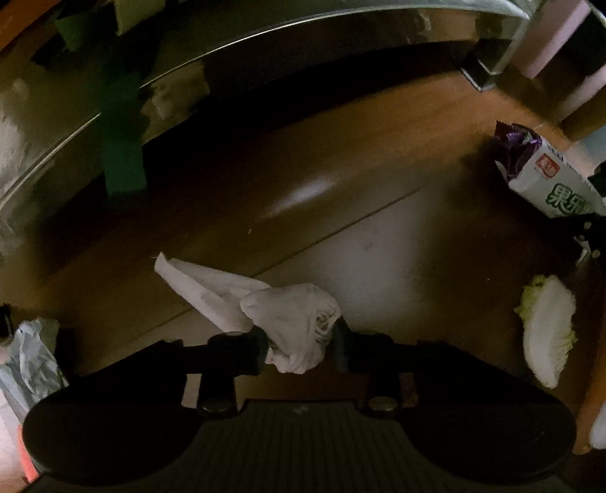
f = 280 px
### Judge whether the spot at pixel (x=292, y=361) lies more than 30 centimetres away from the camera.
No.

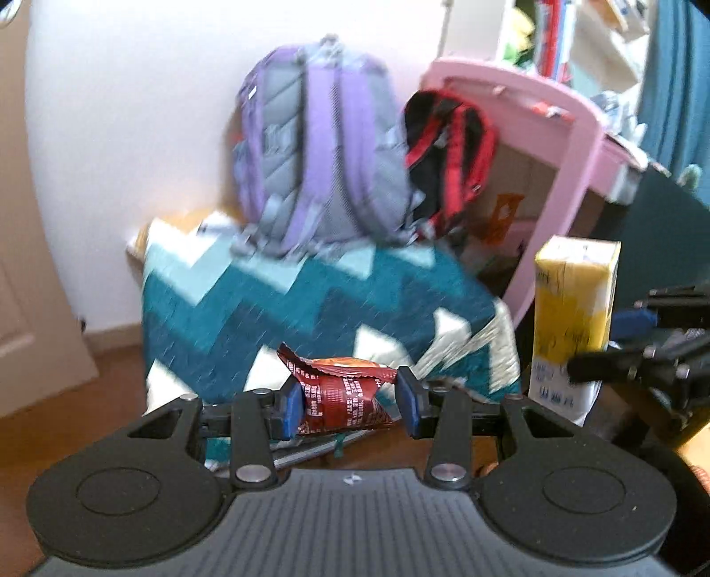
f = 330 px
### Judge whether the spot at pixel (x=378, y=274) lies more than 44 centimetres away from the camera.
Yes.

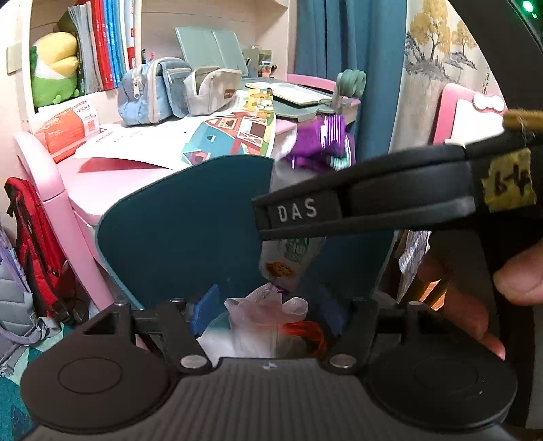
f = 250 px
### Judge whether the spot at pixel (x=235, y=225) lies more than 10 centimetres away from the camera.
Yes.

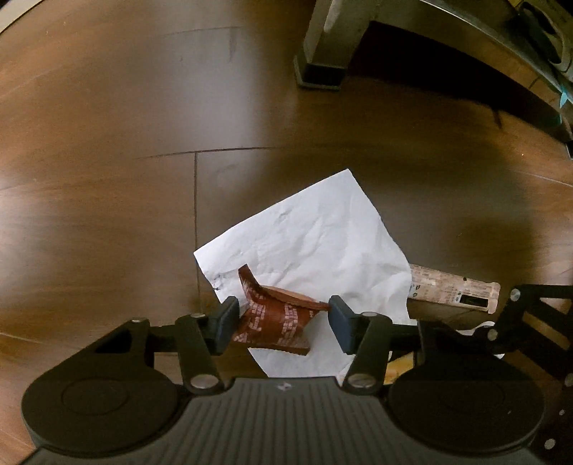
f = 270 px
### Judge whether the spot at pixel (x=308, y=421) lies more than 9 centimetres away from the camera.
No.

